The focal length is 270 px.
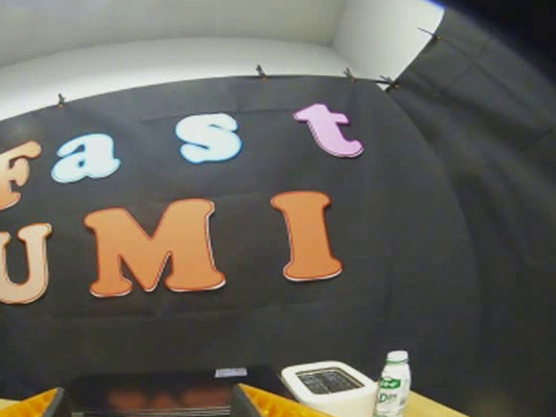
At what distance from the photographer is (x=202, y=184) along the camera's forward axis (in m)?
0.948

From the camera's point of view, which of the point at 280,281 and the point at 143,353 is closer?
the point at 143,353

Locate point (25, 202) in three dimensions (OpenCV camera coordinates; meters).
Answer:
(-0.954, -0.088, 0.662)

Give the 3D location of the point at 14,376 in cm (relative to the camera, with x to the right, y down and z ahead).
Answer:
(-94.0, 64.6, 42.3)

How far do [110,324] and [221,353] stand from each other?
428 millimetres

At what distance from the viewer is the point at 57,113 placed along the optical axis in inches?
33.61

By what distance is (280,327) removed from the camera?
0.923 meters

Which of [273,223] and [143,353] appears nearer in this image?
[143,353]

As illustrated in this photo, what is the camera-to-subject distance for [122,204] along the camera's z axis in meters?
0.816

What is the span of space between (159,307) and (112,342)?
216mm

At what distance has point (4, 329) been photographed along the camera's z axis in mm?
468

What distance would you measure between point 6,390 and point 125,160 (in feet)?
3.721

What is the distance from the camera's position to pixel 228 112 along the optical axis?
111.0 cm

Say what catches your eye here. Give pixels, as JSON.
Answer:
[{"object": "small white bottle", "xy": [392, 391]}, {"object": "black toaster oven", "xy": [189, 385]}, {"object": "white boxy appliance", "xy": [329, 387]}]

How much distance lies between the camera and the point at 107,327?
665 millimetres

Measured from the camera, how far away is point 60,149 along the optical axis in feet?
2.607

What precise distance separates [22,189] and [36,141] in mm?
260
